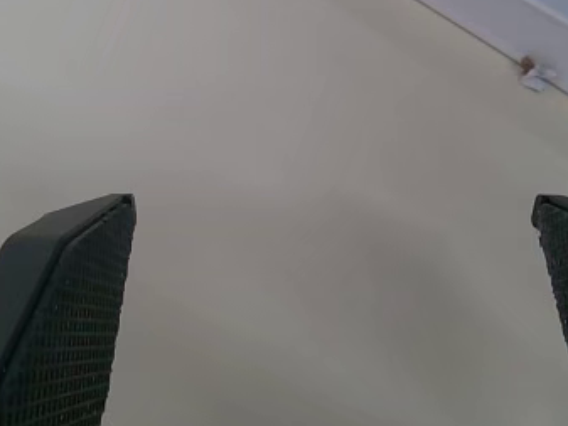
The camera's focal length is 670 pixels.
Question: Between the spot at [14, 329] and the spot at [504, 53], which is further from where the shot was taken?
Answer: The spot at [504, 53]

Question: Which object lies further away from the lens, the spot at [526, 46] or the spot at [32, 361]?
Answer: The spot at [526, 46]

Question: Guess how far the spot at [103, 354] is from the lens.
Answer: 8.7cm

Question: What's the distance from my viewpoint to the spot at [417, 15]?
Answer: 21.1cm

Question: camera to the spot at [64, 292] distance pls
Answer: 7.3cm

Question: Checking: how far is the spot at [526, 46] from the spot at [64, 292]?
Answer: 16.8cm

